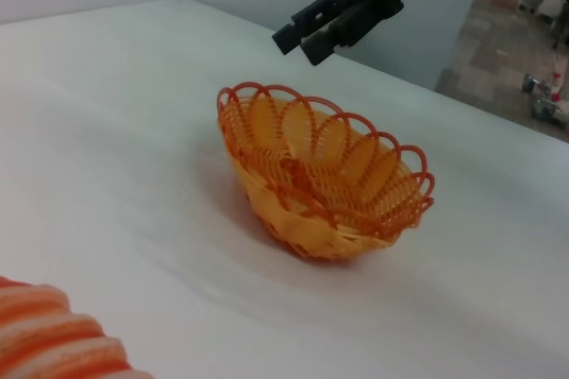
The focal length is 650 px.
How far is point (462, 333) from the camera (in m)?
0.347
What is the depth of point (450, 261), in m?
0.415
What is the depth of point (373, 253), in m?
0.397
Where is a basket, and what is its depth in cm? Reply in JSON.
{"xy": [305, 204], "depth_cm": 35.7}
